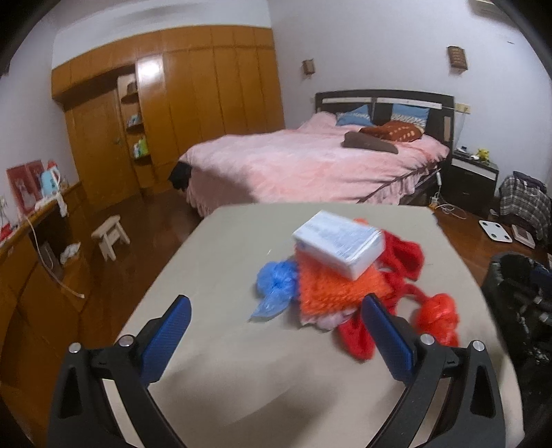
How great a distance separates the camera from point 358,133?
1124 mm

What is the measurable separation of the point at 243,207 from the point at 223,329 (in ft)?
1.24

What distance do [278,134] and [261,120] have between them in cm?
164.8

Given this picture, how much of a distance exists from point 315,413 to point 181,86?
3367 millimetres

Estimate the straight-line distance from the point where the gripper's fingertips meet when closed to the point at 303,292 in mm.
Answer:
106

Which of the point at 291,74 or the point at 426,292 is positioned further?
the point at 291,74

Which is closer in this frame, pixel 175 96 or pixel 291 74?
pixel 175 96

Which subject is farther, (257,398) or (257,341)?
(257,341)

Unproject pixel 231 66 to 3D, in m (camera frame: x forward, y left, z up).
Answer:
(2.456, 0.692, 2.622)

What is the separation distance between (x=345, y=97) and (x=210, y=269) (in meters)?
2.81

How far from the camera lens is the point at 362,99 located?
6.696ft

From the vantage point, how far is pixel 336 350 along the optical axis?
8.21 inches

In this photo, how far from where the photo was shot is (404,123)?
1.50 m

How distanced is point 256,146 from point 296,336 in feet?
4.58

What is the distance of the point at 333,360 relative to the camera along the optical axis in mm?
198

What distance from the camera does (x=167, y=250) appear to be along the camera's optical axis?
1.43 meters

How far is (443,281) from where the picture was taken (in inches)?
10.16

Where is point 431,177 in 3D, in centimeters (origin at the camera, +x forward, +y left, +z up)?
(125.5, -119.0, 44.3)

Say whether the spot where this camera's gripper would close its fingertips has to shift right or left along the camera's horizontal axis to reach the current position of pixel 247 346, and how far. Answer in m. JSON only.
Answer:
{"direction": "left", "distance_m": 0.034}

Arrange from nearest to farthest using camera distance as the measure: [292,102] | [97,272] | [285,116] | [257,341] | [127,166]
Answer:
[257,341]
[97,272]
[127,166]
[292,102]
[285,116]

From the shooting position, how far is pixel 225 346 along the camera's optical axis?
0.23m

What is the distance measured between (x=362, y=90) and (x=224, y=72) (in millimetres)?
2034

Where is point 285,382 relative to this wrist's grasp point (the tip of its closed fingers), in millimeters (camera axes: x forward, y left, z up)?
(53, -10, -120)

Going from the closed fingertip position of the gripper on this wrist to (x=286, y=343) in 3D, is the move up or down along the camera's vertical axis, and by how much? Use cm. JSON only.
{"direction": "down", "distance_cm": 9.3}

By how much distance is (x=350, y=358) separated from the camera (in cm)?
19.6

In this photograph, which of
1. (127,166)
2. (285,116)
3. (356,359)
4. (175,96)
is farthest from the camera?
(285,116)

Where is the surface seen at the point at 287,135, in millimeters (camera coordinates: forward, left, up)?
(1774, -100, 905)
